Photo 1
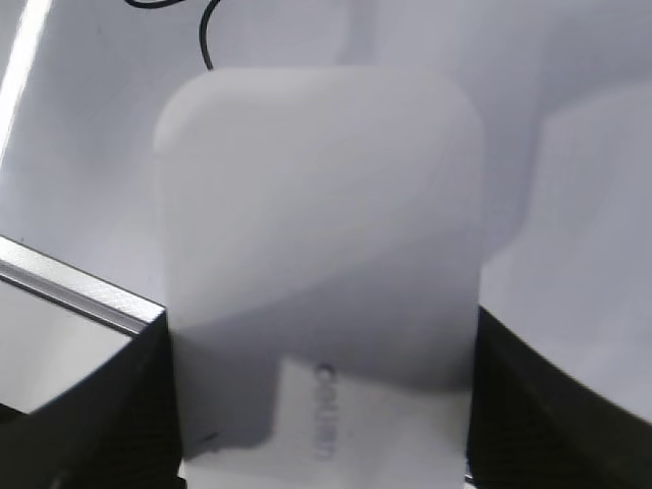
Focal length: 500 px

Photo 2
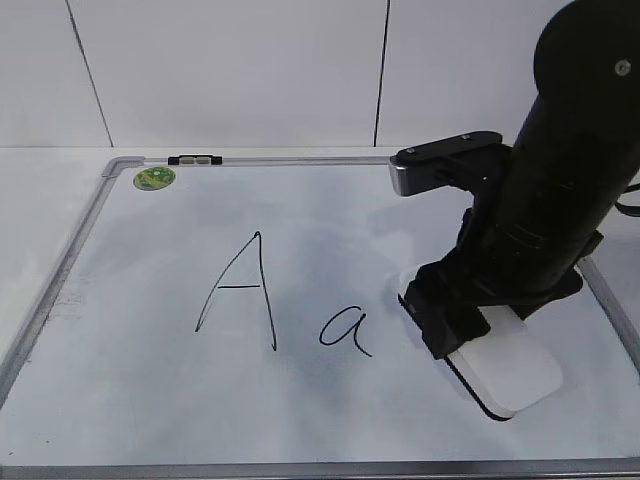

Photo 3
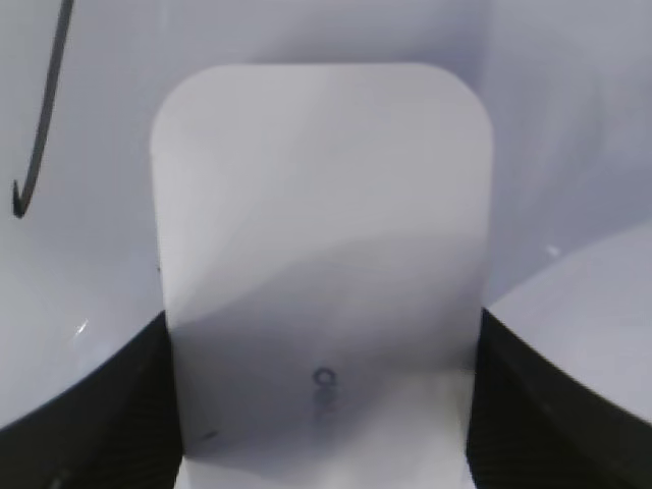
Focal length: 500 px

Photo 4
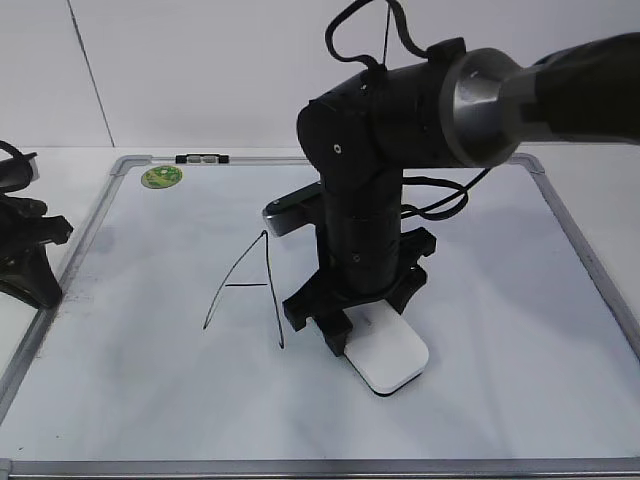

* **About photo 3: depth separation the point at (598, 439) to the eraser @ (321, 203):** 3 cm
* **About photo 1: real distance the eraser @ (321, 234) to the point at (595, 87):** 15 cm
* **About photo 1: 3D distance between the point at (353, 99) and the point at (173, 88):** 13 cm
